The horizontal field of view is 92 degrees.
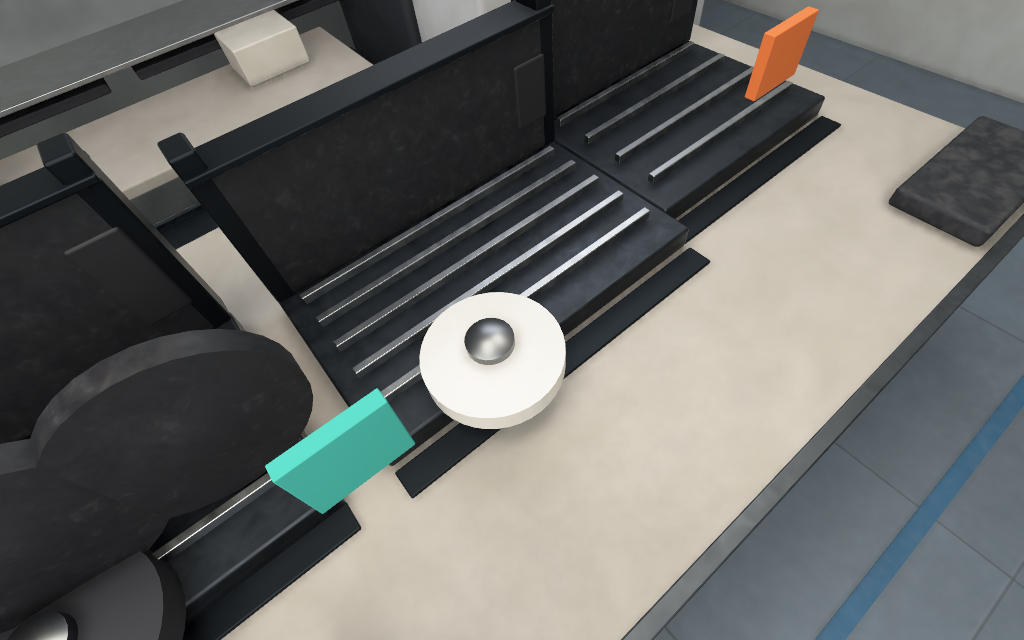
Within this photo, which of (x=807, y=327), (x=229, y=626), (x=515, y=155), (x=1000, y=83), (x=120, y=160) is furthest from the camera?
(x=1000, y=83)

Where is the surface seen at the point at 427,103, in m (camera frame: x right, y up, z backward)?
(-0.229, 0.587, -1.349)

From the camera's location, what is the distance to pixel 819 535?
181.0cm

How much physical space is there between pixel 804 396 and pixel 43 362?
1831 mm

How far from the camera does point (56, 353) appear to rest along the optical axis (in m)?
1.179

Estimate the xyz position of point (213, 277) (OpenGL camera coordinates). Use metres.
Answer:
(-0.990, 0.141, -1.649)

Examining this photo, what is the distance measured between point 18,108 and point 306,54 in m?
1.256

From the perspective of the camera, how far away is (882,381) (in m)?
1.228

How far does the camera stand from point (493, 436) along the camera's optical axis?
4.074ft

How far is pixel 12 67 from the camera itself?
2.408m

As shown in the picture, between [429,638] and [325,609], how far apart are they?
235mm

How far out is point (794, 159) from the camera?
1713 millimetres

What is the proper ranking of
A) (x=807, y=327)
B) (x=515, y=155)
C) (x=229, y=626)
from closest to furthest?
(x=229, y=626), (x=807, y=327), (x=515, y=155)

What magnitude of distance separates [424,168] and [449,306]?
444 millimetres

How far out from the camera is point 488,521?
1.126 meters

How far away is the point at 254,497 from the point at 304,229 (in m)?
0.684

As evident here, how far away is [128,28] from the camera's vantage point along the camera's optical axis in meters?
2.550

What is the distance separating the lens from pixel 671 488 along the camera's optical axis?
1.132 meters

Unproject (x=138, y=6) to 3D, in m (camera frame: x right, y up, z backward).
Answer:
(-2.480, 2.082, -3.302)

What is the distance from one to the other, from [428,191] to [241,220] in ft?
1.772

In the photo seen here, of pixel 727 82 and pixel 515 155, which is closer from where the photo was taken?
pixel 515 155

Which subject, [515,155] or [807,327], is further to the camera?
[515,155]
